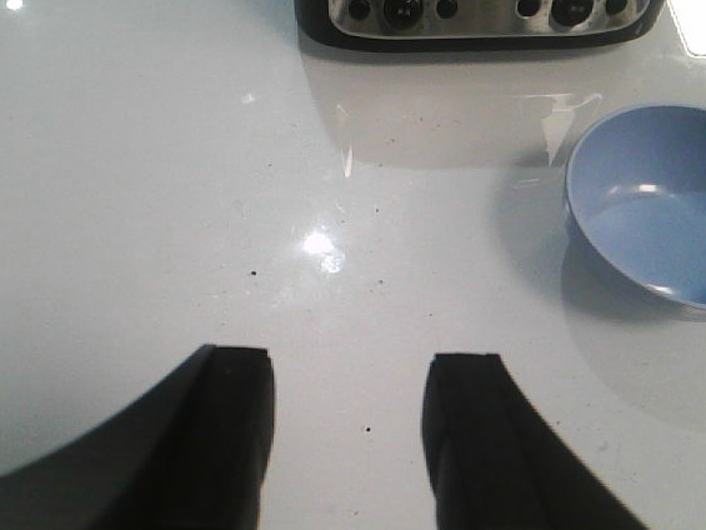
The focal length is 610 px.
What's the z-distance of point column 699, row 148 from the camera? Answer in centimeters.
37.2 cm

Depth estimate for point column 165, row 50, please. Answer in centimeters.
47.1 cm

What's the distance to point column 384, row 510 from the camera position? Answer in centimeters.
30.9 cm

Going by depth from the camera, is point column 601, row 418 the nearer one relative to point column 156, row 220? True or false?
true

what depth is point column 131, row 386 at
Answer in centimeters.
34.1 cm

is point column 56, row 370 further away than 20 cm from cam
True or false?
true

